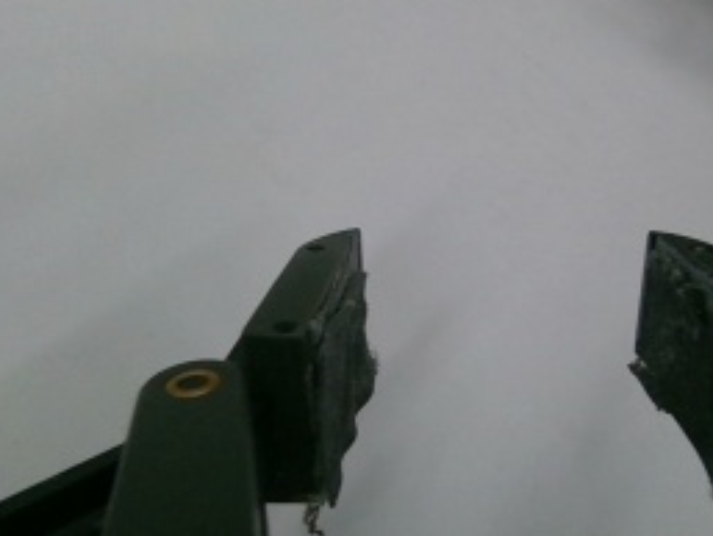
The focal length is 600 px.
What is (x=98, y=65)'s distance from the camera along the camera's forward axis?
182mm

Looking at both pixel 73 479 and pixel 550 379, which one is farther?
pixel 550 379

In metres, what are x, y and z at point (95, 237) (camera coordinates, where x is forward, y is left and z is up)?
(0.158, 0.063, 0.007)

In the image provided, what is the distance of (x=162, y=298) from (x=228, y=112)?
60mm

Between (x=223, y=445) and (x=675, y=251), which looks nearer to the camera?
(x=223, y=445)

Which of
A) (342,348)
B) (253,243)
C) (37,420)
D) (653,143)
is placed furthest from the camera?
(653,143)

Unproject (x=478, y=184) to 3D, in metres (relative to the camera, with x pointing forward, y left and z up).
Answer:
(0.183, -0.038, 0.026)

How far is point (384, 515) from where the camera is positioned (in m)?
0.14

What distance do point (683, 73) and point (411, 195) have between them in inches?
5.34

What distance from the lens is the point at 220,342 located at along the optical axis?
0.15m

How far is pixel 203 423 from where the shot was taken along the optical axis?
66 millimetres

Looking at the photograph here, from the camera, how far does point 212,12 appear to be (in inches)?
7.82

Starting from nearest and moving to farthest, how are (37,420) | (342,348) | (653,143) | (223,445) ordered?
(223,445)
(342,348)
(37,420)
(653,143)

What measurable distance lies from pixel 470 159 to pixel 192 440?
0.471 feet

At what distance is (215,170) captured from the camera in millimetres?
172

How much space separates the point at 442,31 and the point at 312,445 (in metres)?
0.18

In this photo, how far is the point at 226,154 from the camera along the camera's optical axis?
17.5 centimetres

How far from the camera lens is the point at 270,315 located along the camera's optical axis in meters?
0.08

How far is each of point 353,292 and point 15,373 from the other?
8.7 centimetres

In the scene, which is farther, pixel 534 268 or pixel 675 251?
pixel 534 268

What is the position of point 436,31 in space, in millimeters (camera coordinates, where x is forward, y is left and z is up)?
(211, -29, 84)

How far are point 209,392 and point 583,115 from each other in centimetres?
17.8

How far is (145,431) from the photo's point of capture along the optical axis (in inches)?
2.56
